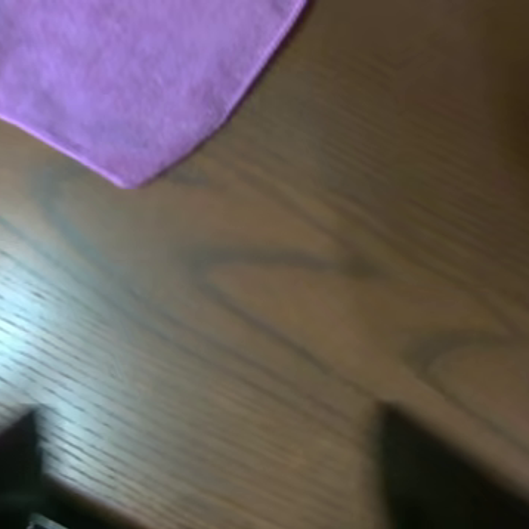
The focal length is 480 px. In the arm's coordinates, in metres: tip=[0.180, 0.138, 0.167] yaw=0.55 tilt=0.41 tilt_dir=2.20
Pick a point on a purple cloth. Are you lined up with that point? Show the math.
Purple cloth: pixel (117, 76)
Going straight down, the gripper lands at: (215, 317)
Gap right in the image ≈ -0.056 m
Gap up in the image ≈ 0.135 m
Image right, in the arm's axes = (cos(yaw), sin(yaw)) = (cos(0.55), sin(0.55)) = (0.853, 0.523)
Image up, in the arm's axes = (-sin(yaw), cos(yaw)) = (-0.523, 0.853)
Move = gap right * image right + gap up * image up = -0.056 * (0.853, 0.523) + 0.135 * (-0.523, 0.853) = (-0.118, 0.086) m
New position = tip + move = (0.180, 0.138) + (-0.118, 0.086) = (0.062, 0.224) m
Distance to move = sqrt((-0.118)^2 + 0.086^2) = 0.146 m
Lined up (within 0.02 m)? 0.146 >= 0.02, so no
